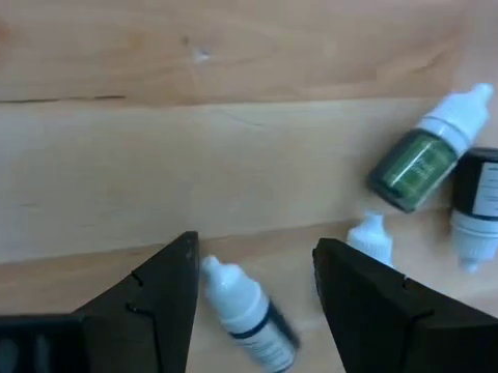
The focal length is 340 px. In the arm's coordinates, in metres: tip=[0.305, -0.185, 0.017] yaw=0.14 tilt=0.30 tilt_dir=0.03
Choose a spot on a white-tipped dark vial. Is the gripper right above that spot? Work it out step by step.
White-tipped dark vial: at (246, 312)
Spot straight below the gripper: (252, 236)
Offset right in the picture: about -0.007 m
Offset up in the picture: about -0.019 m
Picture right, in the arm's axes = (cos(yaw), sin(yaw)) = (cos(0.14), sin(0.14)) = (0.990, 0.140)
Picture up, in the arm's axes = (-sin(yaw), cos(yaw)) = (-0.140, 0.990)
Move = offset right * picture right + offset up * picture up = -0.007 * (0.990, 0.140) + (-0.019) * (-0.140, 0.990) = (-0.004, -0.020) m
Target = tip + move = (0.305, -0.185) + (-0.004, -0.020) = (0.301, -0.205) m
Length of the move = sqrt((-0.004)^2 + (-0.020)^2) = 0.02040 m
Lined up (within 0.02 m)? 0.02040 >= 0.02, so no
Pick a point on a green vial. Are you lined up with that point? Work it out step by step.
Green vial: at (423, 152)
Spot straight below the gripper: (252, 236)
Offset right in the picture: about 0.052 m
Offset up in the picture: about 0.030 m
Picture right, in the arm's axes = (cos(yaw), sin(yaw)) = (cos(0.14), sin(0.14)) = (0.990, 0.140)
Picture up, in the arm's axes = (-sin(yaw), cos(yaw)) = (-0.140, 0.990)
Move = offset right * picture right + offset up * picture up = 0.052 * (0.990, 0.140) + 0.030 * (-0.140, 0.990) = (0.047, 0.037) m
Target = tip + move = (0.305, -0.185) + (0.047, 0.037) = (0.352, -0.148) m
Length of the move = sqrt(0.047^2 + 0.037^2) = 0.060 m
Lined up (within 0.02 m)? 0.060 >= 0.02, so no
